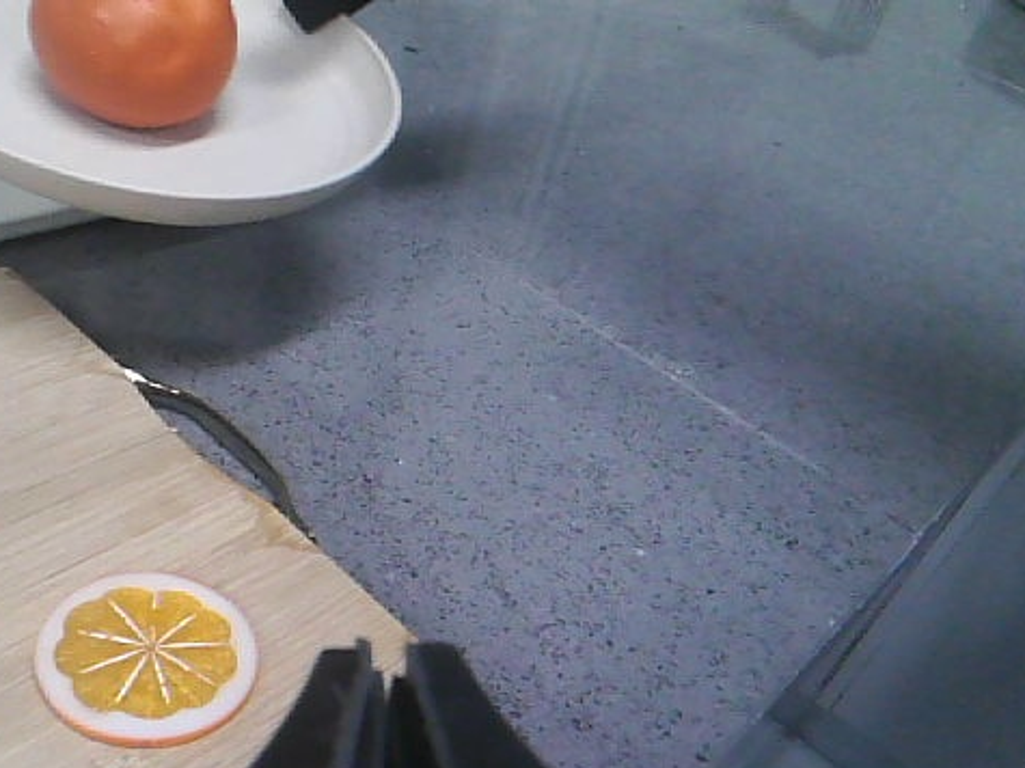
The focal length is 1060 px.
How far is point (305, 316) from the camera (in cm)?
45.8
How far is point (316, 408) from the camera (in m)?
0.412
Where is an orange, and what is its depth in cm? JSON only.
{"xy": [137, 63], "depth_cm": 38.2}
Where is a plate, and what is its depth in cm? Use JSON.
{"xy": [309, 108], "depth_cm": 44.2}
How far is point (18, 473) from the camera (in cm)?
33.2
